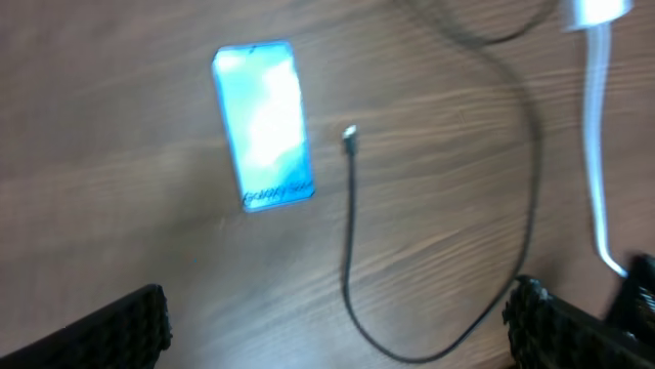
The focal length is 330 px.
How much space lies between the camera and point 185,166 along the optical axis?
12.72 inches

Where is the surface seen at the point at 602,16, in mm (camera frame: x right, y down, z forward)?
(324, -199, 390)

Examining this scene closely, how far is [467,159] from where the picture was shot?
0.394 m

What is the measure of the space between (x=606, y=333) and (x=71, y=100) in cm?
38.1

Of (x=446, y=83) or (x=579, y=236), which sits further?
(x=579, y=236)

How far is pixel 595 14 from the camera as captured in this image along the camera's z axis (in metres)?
0.387

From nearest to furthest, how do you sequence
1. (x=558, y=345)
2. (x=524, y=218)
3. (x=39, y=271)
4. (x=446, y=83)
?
(x=558, y=345)
(x=39, y=271)
(x=446, y=83)
(x=524, y=218)

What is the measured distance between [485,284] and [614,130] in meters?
0.272

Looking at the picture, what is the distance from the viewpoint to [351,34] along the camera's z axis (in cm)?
34.7

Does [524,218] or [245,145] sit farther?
[524,218]

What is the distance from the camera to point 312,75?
13.47 inches

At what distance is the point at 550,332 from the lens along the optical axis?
7.0cm

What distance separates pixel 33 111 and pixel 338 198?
0.954 ft

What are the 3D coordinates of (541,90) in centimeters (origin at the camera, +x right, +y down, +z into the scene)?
(26.4, -11.7, 40.8)

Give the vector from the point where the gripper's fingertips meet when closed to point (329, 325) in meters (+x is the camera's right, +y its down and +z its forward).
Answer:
(0.001, 0.124, 0.279)

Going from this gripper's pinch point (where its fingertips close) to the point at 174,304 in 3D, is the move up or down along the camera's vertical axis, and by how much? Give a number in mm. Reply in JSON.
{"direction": "down", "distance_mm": 87}

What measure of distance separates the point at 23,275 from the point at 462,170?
457mm

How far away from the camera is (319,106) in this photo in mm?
347

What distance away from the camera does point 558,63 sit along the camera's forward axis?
0.410 meters

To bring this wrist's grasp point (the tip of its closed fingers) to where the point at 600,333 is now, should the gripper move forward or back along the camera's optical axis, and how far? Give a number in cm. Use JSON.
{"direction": "back", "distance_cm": 3.1}

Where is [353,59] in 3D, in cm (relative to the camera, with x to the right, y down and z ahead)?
(2.6, -13.2, 35.0)

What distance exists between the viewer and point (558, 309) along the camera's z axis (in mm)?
72

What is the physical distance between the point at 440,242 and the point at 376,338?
0.449 feet

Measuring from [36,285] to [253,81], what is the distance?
0.904ft

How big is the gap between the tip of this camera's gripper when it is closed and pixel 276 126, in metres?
0.258

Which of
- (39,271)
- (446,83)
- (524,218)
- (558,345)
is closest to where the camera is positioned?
(558,345)

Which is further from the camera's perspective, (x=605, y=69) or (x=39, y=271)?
(x=605, y=69)
